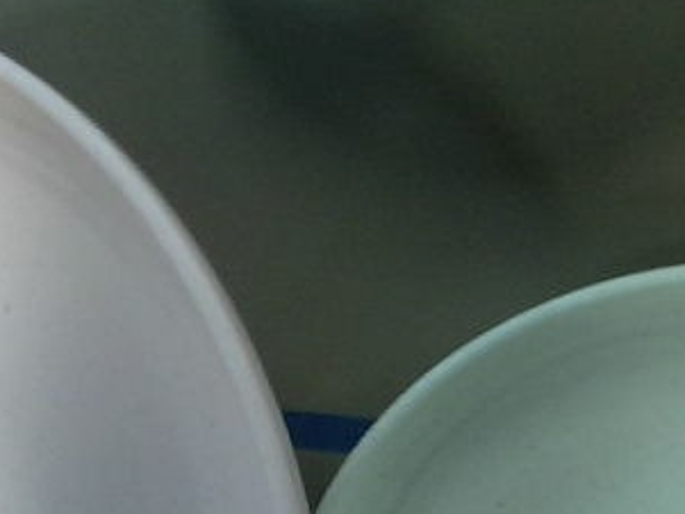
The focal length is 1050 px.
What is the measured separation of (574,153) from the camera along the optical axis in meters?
0.263

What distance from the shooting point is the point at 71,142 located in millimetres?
180

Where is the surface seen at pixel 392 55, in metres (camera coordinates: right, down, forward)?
(0.012, -0.050, 0.265)

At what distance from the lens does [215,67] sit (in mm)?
270

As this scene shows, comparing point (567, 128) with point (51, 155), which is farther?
point (567, 128)

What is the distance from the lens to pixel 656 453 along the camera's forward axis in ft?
0.840

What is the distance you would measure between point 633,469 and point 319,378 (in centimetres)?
7.8

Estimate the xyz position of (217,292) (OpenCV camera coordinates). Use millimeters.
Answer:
(-18, 5, 153)

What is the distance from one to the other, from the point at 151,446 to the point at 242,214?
96 mm

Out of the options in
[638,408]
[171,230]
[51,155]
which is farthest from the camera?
[638,408]

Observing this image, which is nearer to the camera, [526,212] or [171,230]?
[171,230]

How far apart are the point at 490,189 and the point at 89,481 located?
0.124 metres

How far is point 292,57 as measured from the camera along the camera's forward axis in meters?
0.268

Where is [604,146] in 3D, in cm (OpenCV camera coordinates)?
(6.3, -2.7, 26.2)

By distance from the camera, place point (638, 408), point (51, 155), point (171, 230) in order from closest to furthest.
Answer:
point (171, 230) → point (51, 155) → point (638, 408)

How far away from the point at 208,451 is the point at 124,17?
0.135 meters

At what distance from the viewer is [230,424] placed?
17.7 cm

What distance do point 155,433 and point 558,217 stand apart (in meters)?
0.122

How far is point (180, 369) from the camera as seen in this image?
0.186 metres

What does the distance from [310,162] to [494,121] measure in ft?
0.153

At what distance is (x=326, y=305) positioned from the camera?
274mm

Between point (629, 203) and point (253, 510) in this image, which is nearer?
point (253, 510)

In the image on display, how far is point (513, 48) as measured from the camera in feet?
0.859
